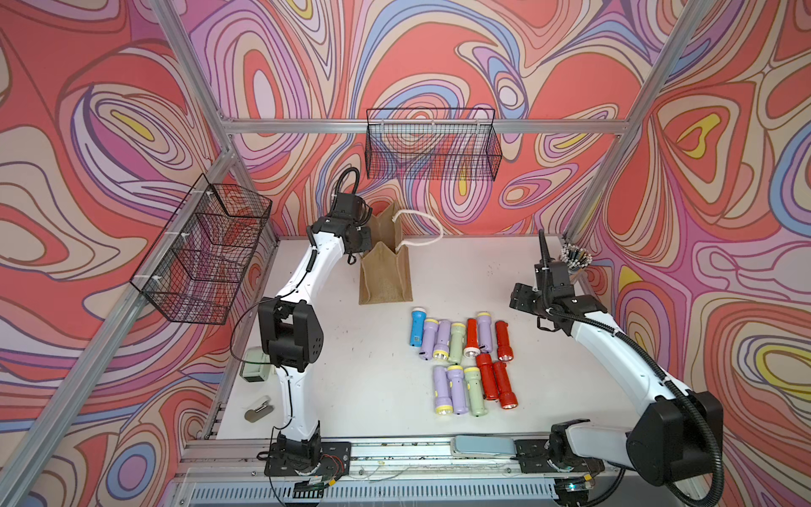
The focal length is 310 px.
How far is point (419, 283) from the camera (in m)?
1.08
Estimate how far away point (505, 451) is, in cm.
73.3
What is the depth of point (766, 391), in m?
0.58
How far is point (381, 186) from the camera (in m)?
1.10
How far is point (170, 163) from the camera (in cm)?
73.0
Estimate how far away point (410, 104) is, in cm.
88.7
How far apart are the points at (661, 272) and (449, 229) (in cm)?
68.6
